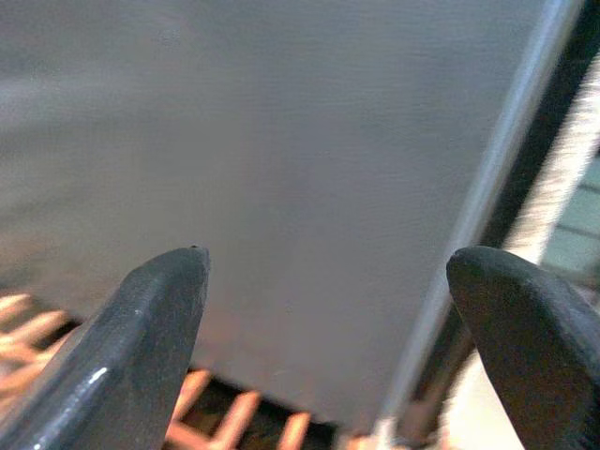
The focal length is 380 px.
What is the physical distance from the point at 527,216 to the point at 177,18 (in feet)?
0.724

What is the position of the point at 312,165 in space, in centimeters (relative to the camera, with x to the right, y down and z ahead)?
(0.2, -3.8, 22.4)

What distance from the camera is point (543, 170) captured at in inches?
7.65

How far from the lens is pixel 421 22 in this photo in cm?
18.1

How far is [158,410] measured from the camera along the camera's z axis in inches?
2.76

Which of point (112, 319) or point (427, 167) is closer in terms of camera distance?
point (112, 319)

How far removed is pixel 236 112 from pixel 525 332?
19.5 centimetres

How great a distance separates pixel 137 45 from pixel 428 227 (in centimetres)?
20.3

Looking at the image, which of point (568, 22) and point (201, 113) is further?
point (201, 113)

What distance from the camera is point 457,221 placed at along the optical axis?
21.4 centimetres

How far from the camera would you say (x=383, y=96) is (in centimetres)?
19.8

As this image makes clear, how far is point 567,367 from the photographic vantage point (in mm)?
61

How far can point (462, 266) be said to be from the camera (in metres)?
0.095

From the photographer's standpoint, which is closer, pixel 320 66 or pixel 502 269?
pixel 502 269

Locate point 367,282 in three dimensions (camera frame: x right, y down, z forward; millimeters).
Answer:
(38, 33, 245)

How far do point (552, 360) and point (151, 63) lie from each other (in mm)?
245

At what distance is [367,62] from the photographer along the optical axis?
19.4 centimetres
